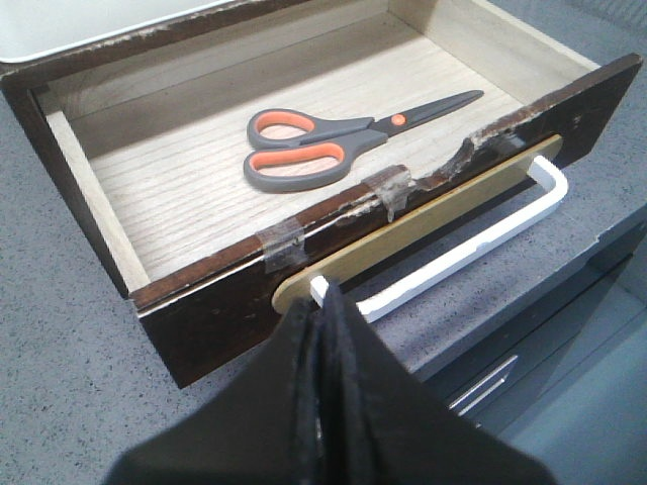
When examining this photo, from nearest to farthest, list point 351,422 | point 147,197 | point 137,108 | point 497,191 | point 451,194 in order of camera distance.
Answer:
1. point 351,422
2. point 451,194
3. point 497,191
4. point 147,197
5. point 137,108

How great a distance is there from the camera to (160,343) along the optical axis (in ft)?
0.698

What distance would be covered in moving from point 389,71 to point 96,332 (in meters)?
0.318

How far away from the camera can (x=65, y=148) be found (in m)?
0.278

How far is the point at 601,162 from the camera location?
0.499 metres

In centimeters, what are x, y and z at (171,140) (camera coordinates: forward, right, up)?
(36.5, -11.2, 5.8)

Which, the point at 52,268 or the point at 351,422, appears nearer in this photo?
the point at 351,422

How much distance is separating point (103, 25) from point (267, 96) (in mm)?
141

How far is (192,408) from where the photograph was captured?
1.150ft

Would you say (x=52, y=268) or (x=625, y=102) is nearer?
(x=52, y=268)

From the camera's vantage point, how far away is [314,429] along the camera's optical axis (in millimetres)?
76

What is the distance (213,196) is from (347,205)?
134 mm

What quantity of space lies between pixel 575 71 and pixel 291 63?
0.218m

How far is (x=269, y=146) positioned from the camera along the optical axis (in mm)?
351

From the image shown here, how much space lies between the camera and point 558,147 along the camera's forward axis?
0.999 feet

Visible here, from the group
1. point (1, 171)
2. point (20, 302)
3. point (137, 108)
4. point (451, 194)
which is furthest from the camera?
point (1, 171)

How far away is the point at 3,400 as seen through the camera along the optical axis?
1.176 feet

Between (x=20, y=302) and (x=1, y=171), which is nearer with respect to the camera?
(x=20, y=302)

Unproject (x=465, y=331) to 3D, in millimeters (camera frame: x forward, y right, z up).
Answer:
(382, 108, -86)

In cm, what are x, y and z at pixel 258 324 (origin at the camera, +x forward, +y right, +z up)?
(24.6, -3.3, -5.2)

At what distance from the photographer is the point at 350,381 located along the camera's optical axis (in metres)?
0.076

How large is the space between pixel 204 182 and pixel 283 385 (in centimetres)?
28.2

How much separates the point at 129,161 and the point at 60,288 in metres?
0.149
